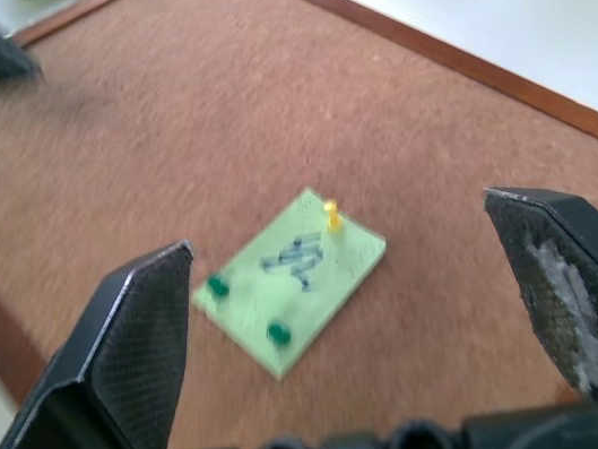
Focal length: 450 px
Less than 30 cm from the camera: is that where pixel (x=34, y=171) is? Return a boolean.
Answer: true
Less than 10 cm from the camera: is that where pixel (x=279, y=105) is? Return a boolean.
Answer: false
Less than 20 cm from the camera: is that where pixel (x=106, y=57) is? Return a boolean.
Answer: false
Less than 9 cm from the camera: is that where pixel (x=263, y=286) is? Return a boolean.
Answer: false
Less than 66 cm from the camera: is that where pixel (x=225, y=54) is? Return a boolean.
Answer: true
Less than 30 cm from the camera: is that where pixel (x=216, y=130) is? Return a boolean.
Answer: true
